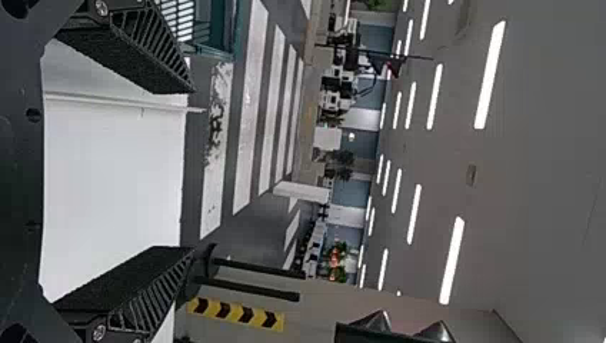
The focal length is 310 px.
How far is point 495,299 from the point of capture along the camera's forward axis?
2.91m

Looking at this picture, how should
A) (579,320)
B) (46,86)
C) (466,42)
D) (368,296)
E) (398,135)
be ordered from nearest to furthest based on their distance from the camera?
1. (46,86)
2. (579,320)
3. (368,296)
4. (466,42)
5. (398,135)

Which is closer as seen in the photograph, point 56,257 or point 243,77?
point 56,257

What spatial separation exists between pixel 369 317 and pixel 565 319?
1386 millimetres

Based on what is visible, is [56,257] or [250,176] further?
[250,176]

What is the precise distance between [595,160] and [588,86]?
565mm

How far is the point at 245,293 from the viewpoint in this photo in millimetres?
2694

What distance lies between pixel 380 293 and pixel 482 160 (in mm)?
2008

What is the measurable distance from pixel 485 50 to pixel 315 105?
4161 mm

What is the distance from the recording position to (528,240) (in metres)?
2.57

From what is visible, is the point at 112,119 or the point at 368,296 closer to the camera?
the point at 112,119

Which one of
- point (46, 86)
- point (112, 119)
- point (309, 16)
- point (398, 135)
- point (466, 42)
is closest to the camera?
point (46, 86)

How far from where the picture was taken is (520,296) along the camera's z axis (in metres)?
2.54

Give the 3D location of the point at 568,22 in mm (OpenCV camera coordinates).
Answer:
(2139, -1197, 2484)

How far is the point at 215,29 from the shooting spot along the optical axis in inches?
17.86

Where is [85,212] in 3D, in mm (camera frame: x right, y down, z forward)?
(-303, 59, 426)

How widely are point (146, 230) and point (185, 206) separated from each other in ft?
5.85

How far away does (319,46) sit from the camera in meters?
6.38

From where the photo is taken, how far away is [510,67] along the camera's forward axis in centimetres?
328.6

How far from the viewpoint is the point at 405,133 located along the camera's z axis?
28.782ft

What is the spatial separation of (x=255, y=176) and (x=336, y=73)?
242.92 inches

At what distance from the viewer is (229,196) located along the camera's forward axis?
313.2 cm

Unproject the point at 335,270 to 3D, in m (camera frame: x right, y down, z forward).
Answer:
(1.090, 3.442, 10.565)
